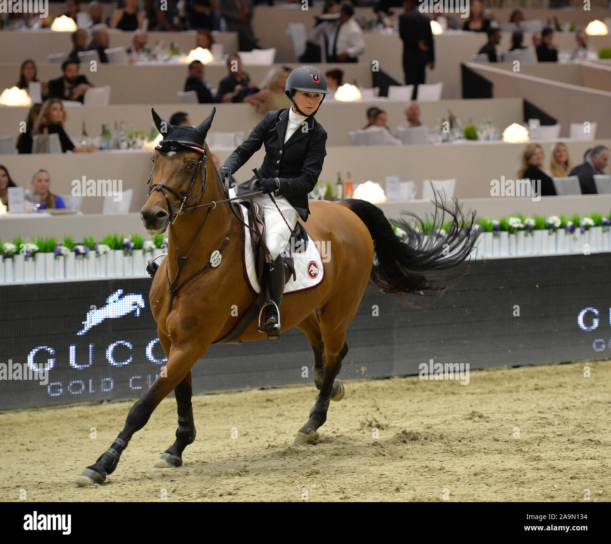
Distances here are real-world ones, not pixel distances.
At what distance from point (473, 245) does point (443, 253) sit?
290mm

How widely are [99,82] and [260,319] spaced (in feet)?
34.2

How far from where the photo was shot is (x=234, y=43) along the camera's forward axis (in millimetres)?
17562

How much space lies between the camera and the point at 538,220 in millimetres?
8906

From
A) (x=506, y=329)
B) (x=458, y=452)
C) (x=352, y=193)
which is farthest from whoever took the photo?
(x=352, y=193)

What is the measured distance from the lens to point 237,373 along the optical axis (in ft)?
25.5

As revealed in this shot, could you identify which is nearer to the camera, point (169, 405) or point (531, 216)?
point (169, 405)

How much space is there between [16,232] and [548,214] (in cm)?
679

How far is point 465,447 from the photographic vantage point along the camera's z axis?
18.8 ft

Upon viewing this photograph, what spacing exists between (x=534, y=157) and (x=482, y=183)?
4.90 feet

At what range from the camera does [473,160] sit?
12469 mm

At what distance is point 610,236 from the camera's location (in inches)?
360

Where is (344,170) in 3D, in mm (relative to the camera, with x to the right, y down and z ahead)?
(593, -1531, 11797)

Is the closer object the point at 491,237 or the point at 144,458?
the point at 144,458

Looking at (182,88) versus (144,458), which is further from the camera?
(182,88)

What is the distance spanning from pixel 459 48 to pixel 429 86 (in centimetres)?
308

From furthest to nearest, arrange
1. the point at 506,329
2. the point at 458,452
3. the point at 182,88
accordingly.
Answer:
the point at 182,88
the point at 506,329
the point at 458,452

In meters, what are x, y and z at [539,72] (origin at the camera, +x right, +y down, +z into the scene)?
(5.03, -4.28, 16.77)

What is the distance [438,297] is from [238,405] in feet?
8.01

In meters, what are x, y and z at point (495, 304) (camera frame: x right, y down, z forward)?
(2.08, 0.35, 8.55)

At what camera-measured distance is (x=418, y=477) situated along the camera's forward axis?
4.93 meters

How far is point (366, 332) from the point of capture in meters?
8.16

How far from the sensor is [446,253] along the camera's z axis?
706cm
